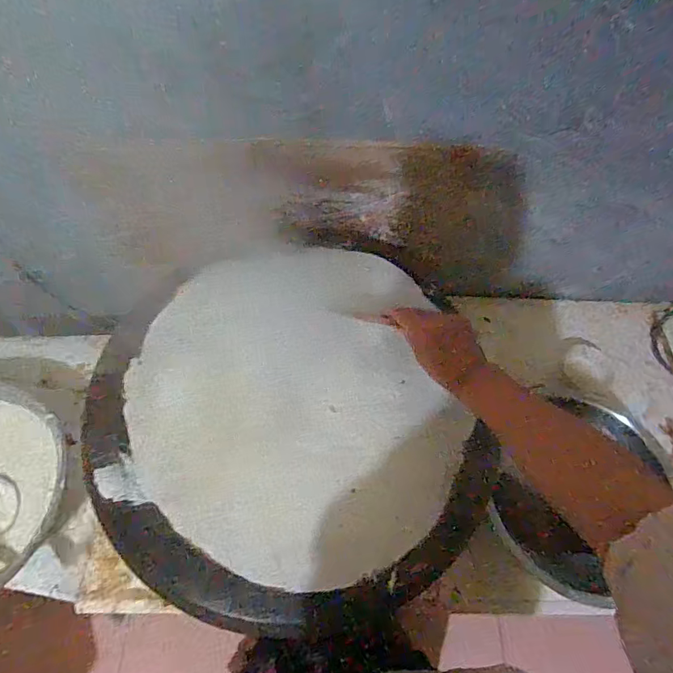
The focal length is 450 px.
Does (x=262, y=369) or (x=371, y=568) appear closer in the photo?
(x=371, y=568)

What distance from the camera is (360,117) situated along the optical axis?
2.186ft

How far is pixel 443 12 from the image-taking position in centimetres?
56.9

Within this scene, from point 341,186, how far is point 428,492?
48.7 cm

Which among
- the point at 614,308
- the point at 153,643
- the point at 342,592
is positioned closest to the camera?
the point at 342,592

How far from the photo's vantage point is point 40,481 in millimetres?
698

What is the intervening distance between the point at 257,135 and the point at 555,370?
70.3 cm

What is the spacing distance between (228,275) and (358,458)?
0.330 meters

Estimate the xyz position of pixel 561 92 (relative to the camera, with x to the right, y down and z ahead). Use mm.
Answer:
(311, -337, 618)

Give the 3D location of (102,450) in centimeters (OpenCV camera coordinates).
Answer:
(-27.6, 13.5, 52.8)

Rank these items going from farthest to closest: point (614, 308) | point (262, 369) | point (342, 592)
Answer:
point (614, 308) → point (262, 369) → point (342, 592)

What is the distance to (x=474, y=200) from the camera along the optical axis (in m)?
0.777

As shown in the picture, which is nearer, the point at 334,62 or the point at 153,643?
the point at 334,62

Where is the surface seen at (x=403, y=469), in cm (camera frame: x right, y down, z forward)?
(8.2, 16.1, 54.6)

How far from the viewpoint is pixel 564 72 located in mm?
591

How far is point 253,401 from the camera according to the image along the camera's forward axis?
582 millimetres

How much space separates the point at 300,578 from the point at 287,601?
25 mm

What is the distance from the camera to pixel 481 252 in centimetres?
85.3

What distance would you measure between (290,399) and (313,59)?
467 mm

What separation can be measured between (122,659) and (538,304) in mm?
1210

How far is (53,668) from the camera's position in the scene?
989 millimetres

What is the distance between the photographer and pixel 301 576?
0.489 metres

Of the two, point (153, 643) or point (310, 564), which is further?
point (153, 643)
